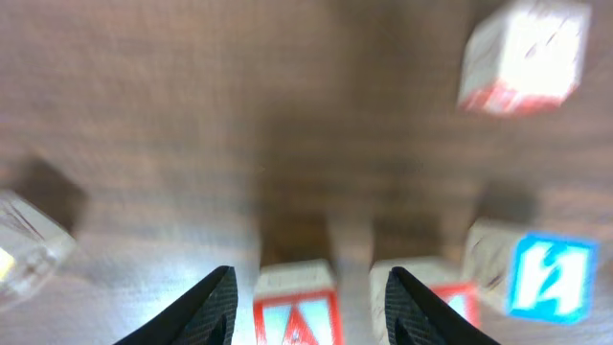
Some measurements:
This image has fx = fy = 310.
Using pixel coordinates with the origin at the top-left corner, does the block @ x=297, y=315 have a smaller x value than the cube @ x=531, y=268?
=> Yes
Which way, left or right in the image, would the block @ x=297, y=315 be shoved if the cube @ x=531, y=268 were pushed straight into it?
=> Left
